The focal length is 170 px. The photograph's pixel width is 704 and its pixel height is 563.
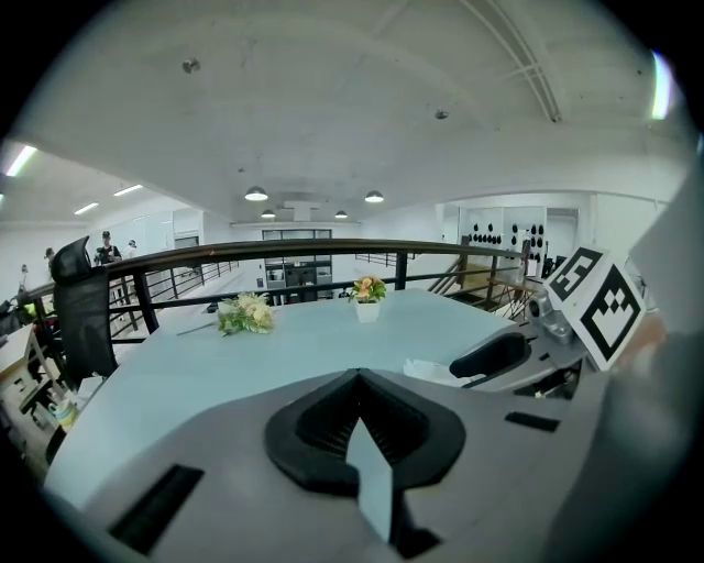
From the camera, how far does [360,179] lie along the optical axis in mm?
4584

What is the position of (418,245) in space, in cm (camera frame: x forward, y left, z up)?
(95.7, -38.8, 23.2)

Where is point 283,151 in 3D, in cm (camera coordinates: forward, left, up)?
(303.9, 163.5, 305.2)

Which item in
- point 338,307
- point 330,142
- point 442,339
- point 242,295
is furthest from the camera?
point 330,142

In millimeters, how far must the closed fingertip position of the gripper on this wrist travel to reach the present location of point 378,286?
386

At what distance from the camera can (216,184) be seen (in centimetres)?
310.3

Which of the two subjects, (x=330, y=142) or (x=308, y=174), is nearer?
(x=330, y=142)

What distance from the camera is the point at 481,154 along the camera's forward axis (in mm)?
2131

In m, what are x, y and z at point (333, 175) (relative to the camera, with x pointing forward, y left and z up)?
(4.341, 0.606, 3.186)

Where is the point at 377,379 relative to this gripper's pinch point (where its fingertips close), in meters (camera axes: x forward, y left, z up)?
(-0.022, -0.006, -0.002)

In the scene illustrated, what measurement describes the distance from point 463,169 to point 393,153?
1.676 metres

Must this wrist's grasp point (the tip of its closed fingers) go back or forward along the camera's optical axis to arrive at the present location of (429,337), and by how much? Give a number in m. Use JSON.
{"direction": "forward", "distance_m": 0.296}

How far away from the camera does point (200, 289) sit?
288.1 centimetres

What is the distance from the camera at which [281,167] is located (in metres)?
3.649

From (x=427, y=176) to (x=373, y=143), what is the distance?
4.857 feet

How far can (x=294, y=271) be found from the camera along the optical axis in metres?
6.991

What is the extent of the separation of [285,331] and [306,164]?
4.743 m

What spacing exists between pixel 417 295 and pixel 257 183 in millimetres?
5462

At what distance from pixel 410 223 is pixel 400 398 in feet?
17.411

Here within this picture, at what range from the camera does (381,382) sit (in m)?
0.085

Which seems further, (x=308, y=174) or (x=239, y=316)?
(x=308, y=174)

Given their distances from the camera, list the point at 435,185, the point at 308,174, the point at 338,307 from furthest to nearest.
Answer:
the point at 308,174
the point at 435,185
the point at 338,307

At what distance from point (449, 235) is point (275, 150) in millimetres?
5139

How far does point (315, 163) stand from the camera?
3701mm

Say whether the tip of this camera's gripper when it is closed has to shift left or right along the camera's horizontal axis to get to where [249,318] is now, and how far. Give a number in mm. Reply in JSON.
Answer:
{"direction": "left", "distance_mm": 302}

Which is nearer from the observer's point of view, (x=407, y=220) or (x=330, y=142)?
(x=330, y=142)

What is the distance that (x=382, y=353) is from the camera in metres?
0.343
